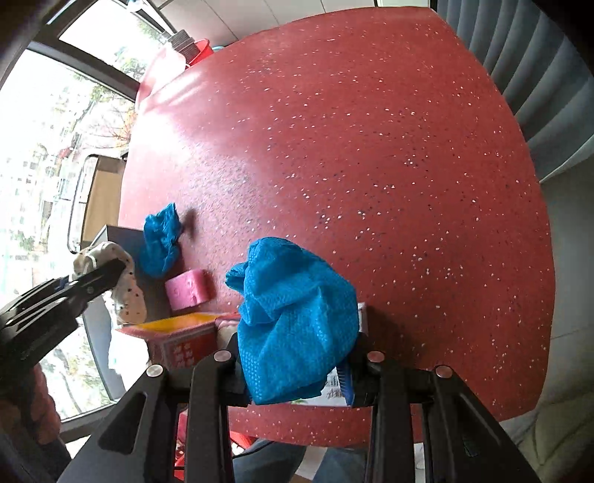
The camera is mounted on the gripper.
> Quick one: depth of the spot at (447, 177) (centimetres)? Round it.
23 centimetres
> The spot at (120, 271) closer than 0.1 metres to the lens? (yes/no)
no
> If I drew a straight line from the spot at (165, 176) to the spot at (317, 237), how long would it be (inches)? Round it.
12 inches
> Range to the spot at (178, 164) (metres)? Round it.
0.35 metres
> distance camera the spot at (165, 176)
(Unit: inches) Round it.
14 inches
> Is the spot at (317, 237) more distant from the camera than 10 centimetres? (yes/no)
yes
